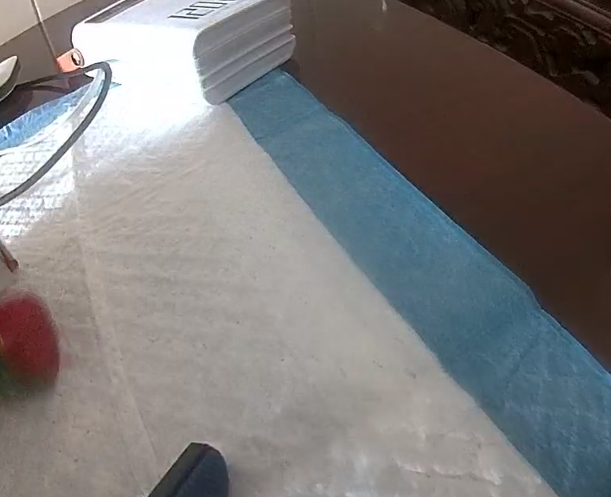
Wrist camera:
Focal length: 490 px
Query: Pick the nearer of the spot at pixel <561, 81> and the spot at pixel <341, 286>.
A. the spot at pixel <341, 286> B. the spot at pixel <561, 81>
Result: A. the spot at pixel <341, 286>
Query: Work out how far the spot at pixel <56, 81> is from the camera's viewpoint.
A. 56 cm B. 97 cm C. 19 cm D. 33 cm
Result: D. 33 cm
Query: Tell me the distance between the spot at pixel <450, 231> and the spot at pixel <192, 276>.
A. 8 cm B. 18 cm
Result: A. 8 cm
